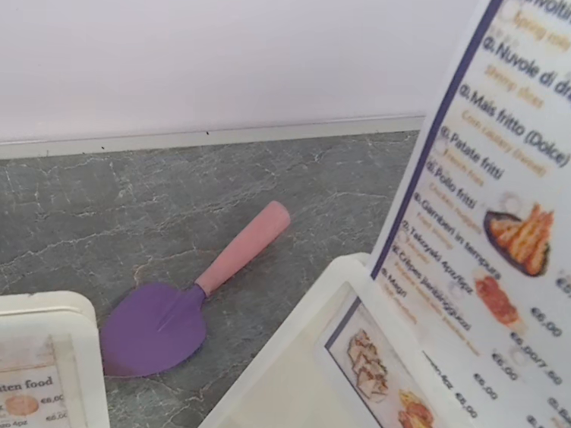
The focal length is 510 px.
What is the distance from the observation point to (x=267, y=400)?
0.893ft

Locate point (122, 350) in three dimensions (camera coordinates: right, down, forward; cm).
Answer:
(-13.1, 10.3, 38.6)

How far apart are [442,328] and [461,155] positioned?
0.06 m

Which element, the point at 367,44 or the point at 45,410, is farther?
the point at 367,44

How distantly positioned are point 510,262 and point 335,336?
0.09m

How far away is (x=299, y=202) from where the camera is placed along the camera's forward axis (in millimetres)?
540

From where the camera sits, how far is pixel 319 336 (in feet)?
0.79

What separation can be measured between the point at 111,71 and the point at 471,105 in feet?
1.30

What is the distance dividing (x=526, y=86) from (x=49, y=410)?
0.21 m

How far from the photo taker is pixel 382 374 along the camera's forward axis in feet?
0.71

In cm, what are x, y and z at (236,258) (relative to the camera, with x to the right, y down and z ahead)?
(-4.5, 3.8, 45.1)

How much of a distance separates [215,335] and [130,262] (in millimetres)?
101

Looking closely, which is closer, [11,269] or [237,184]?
[11,269]

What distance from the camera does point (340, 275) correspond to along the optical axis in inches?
9.02

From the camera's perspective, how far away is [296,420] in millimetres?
258

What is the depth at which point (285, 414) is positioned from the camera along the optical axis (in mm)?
263

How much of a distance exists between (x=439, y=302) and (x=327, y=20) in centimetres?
39.7

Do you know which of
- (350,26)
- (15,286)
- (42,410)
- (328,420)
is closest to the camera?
(42,410)

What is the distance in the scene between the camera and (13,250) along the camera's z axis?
0.42 m

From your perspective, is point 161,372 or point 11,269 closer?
point 161,372

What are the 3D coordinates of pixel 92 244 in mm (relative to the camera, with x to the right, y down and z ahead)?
(-178, 26, 449)

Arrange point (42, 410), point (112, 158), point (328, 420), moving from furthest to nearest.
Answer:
point (112, 158) > point (328, 420) > point (42, 410)

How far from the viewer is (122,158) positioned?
20.44 inches
